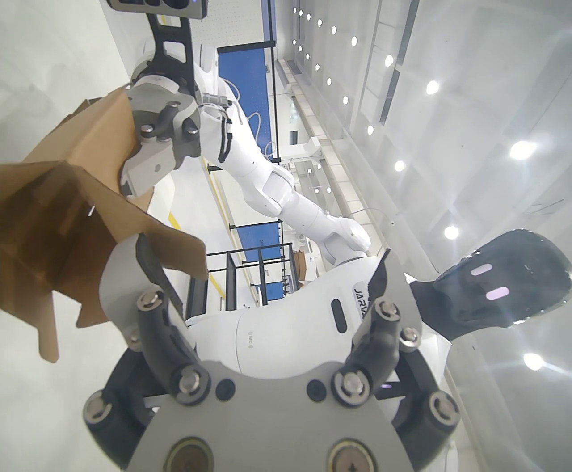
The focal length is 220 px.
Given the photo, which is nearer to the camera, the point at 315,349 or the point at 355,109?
the point at 315,349

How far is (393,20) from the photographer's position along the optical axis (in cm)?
373.2

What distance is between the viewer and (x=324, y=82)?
623.8 cm

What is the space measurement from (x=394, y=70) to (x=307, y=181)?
3212 mm

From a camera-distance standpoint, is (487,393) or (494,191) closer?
(494,191)

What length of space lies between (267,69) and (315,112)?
4735mm

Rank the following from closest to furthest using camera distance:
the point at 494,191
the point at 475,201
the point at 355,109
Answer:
1. the point at 494,191
2. the point at 475,201
3. the point at 355,109

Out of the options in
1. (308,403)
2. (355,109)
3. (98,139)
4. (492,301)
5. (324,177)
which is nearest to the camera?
(308,403)

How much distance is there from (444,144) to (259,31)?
343.5 centimetres

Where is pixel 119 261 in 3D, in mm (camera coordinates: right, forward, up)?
(-64, 87, -9)

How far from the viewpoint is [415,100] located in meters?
3.83

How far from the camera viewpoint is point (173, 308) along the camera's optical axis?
3.08 inches

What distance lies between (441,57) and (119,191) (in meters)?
5.09

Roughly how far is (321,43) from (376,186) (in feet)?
14.87

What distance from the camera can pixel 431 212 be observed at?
4.04 meters

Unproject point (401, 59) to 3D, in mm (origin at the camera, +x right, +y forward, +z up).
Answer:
(2472, 3869, 3487)

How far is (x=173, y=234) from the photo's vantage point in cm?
10.7

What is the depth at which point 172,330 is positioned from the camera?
7.1cm

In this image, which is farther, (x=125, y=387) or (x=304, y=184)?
(x=304, y=184)

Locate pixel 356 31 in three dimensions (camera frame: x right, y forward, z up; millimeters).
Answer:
(1899, 4582, 4763)

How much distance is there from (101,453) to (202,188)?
3.11 meters

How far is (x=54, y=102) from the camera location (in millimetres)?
261

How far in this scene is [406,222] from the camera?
15.027 ft
